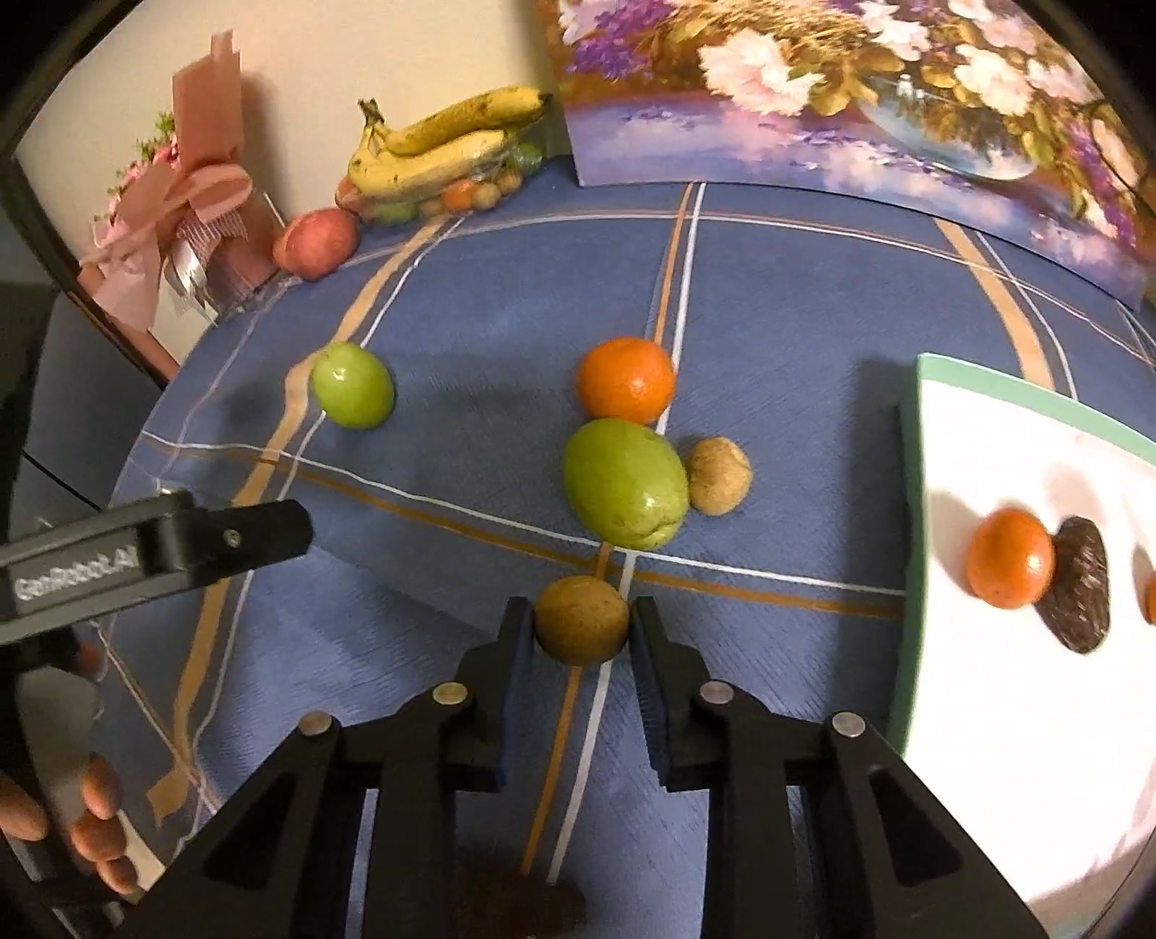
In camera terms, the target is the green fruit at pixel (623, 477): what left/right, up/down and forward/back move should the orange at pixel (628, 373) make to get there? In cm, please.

left 0, down 4 and back 2

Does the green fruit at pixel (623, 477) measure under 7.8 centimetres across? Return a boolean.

true

